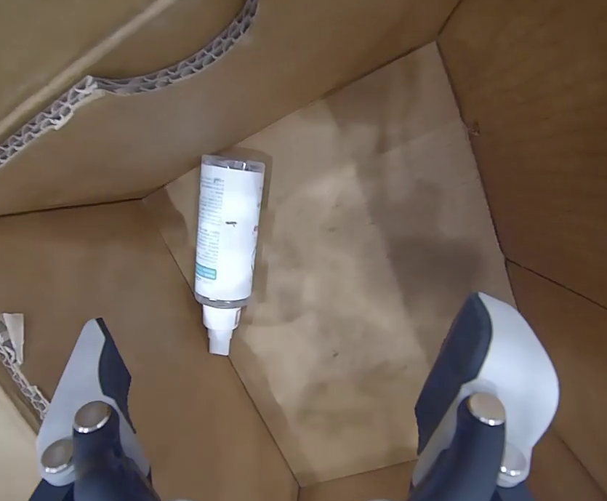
Guess how far the white spray bottle @ (x=224, y=233) is from the lens. Reply in plain English. Answer: Approximately 23 cm.
So how far away from us is the point at (x=364, y=356) in this picture? Reply in plain English. Answer: Depth: 27 cm.
Hey, which is nearer the camera, the point at (x=379, y=192) or the point at (x=185, y=441)? Reply in plain English. Answer: Looks like the point at (x=185, y=441).
From the camera, how far is the point at (x=366, y=444)? Reply in plain English. Answer: The point at (x=366, y=444) sits about 29 cm away.
Does the point at (x=295, y=183) appear deeper in the image than the point at (x=512, y=206)? Answer: yes
At what distance from the camera does the point at (x=262, y=443) appear? Reply in plain English. Answer: I'd say 27 cm.
